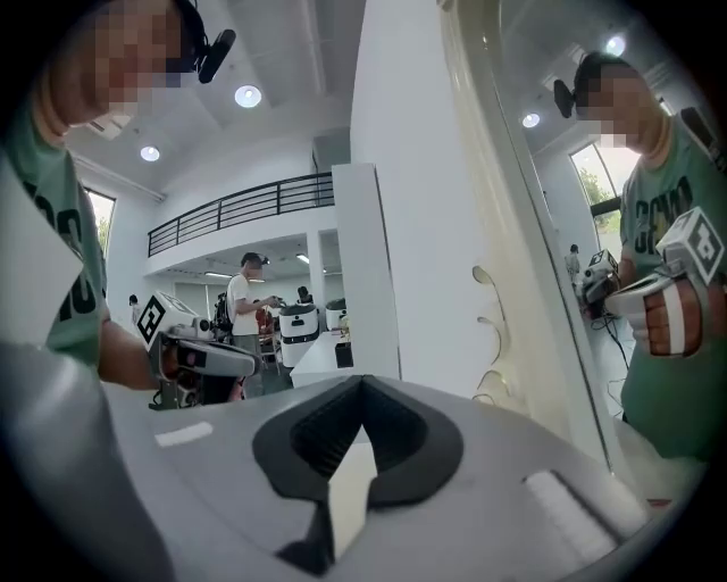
- The surface at (344, 133) is how far from the surface at (468, 312)? Give it in cm.
- Approx. 486.1 centimeters.
- The surface at (440, 251) is how far from the surface at (460, 243)? Give it in cm.
- Approx. 7.8 centimeters.
- The surface at (351, 227) is how far from the surface at (364, 247)? Give it in cm.
- Approx. 12.1 centimeters.
